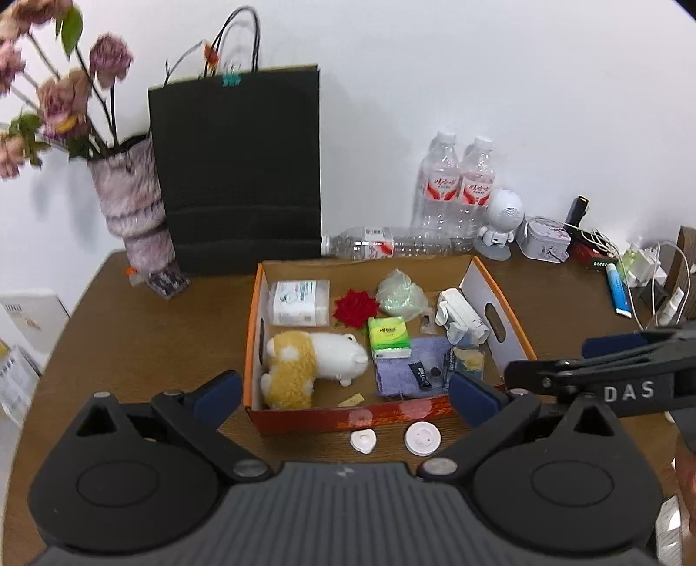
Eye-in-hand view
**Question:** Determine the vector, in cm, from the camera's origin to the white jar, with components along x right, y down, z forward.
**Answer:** (-6.2, 1.2, 43.2)

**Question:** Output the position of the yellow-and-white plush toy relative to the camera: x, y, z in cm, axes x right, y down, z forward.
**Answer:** (-3.8, 7.7, 36.4)

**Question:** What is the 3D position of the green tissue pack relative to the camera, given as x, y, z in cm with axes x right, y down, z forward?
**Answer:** (5.2, 5.6, 40.8)

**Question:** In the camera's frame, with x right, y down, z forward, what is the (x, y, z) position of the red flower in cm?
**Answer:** (1.2, 2.0, 45.0)

